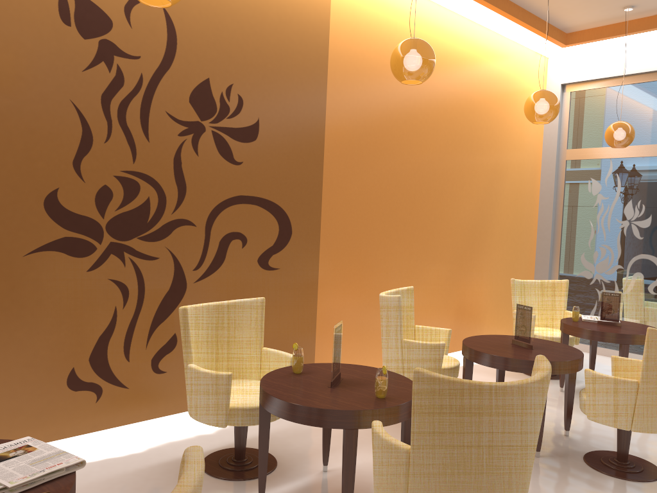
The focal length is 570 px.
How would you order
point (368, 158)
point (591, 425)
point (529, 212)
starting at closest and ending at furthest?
point (591, 425) → point (368, 158) → point (529, 212)

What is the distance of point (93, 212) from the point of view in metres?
3.67

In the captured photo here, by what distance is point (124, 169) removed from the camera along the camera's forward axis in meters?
3.79

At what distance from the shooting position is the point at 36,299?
347 cm

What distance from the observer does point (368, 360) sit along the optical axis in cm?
559

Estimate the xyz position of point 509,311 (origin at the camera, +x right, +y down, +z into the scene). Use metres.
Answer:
(2.35, 0.85, 7.41)

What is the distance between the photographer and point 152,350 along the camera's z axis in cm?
402

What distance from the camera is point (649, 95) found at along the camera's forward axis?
6.84 m

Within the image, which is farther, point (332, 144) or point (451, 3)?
point (451, 3)

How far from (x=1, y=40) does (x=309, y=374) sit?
2603mm

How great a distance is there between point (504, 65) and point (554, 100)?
2.32 metres

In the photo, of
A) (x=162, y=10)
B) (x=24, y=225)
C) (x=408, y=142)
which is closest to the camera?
(x=24, y=225)

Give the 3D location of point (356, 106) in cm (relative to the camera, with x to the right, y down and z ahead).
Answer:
(26, -129, 524)

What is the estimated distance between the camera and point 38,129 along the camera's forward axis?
3416mm

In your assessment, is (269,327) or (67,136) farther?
(269,327)

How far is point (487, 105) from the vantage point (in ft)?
22.1

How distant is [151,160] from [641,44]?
6043mm

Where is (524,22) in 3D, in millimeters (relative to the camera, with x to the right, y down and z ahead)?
(2182, -2490, 6335)

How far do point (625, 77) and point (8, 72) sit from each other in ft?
22.2

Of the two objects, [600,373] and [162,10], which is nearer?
[600,373]

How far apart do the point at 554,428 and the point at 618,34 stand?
4.70m

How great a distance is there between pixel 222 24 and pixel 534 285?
4419mm

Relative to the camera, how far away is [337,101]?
507 cm
